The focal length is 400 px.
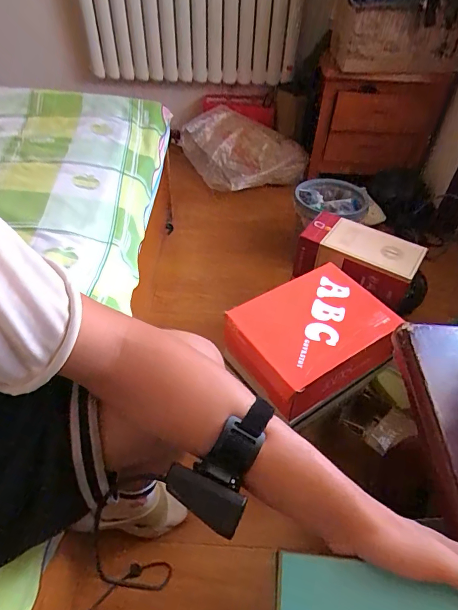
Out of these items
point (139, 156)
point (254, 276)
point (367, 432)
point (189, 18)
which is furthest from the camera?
point (189, 18)

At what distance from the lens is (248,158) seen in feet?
5.69

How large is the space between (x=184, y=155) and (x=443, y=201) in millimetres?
1108

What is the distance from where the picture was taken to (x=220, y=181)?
65.98 inches

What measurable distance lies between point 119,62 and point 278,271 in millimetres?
1201

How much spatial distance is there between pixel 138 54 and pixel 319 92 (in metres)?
0.80

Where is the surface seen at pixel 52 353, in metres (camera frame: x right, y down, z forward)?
(-0.133, 0.037, 0.298)

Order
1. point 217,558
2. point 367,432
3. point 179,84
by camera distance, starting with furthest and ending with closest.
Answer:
point 179,84, point 367,432, point 217,558

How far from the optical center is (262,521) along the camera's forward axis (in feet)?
2.74

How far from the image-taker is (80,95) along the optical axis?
3.994 ft

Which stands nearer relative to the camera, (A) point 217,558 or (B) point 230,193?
(A) point 217,558

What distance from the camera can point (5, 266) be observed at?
259mm

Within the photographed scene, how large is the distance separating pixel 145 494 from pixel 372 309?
570 mm

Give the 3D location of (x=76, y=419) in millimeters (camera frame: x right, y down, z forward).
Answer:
(-153, 114, 396)

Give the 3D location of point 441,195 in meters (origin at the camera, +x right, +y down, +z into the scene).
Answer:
(0.841, -0.434, 1.566)

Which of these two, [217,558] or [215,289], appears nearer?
[217,558]

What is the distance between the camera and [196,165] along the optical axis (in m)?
1.75

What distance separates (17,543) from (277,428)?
32.7cm

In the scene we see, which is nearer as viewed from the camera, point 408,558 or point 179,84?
point 408,558

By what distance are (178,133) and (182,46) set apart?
33.1cm

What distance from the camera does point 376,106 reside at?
1.49 meters

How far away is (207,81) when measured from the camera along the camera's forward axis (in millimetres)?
1777

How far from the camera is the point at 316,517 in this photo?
32.7 cm
